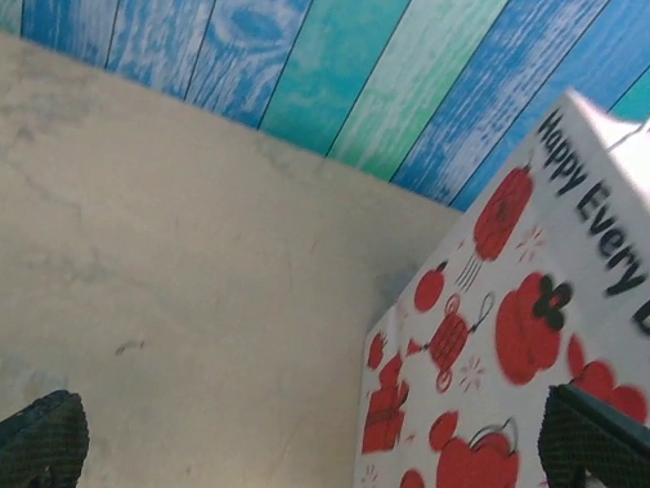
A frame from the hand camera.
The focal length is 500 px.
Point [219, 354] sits 380 mm from the camera.
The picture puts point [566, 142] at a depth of 270 mm.
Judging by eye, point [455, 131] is 638 mm from the camera.
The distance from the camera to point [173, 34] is 554 mm.
